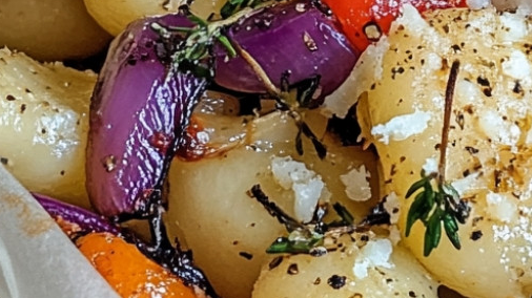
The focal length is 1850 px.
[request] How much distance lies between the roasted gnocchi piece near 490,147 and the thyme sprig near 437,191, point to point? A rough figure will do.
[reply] 1 cm
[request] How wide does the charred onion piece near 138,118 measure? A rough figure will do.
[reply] 1 cm
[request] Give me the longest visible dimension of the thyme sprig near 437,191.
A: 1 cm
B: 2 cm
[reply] B
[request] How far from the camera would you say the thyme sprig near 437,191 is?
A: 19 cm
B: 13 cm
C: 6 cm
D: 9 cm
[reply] A
